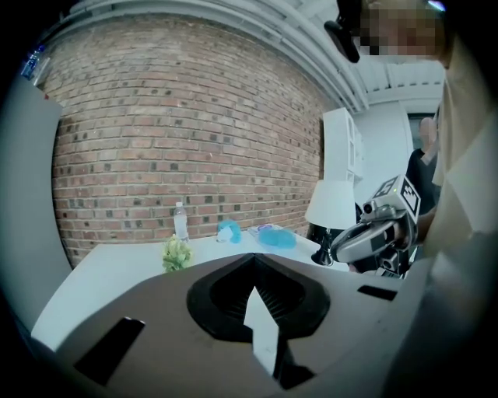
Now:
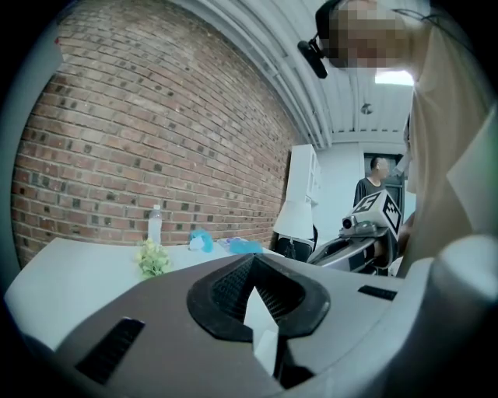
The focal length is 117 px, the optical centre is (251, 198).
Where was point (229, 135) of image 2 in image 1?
[243, 115]
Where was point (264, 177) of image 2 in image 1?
[294, 154]
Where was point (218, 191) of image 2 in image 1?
[241, 178]
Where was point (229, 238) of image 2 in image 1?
[260, 225]
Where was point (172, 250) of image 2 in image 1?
[200, 243]
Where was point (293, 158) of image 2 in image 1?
[326, 128]
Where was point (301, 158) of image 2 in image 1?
[335, 127]
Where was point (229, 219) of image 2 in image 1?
[258, 206]
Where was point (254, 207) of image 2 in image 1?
[287, 190]
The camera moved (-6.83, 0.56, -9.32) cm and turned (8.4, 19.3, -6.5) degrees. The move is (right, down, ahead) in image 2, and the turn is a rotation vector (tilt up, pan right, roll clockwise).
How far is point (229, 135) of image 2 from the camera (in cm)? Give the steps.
Match in image 1: (243, 115)
Lens distortion: too large to triangulate
Depth ≈ 78.5 cm
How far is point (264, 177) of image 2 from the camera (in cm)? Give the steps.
Match in image 1: (294, 154)
Lens distortion: small
With the camera's turn undone = (294, 154) rotated by (-8.4, -19.3, 6.5) degrees = (255, 177)
Parallax in x = 255 − 264 = -9 px, too small to triangulate
Depth ≈ 115.7 cm
